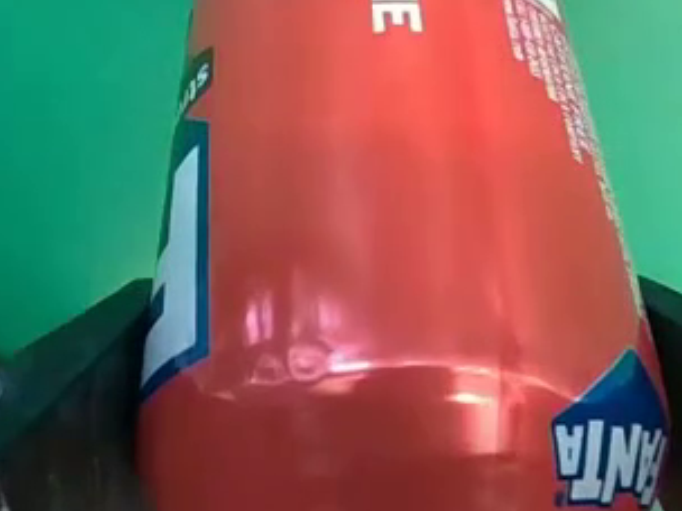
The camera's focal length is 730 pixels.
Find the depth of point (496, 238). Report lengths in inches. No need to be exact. 3 inches.
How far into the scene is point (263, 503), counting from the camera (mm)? 66 millimeters.
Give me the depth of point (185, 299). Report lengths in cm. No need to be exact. 8 centimeters.
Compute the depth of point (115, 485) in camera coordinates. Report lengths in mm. 85 millimeters.
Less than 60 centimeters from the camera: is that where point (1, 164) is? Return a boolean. True
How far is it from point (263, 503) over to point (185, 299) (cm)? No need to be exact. 2 centimeters.
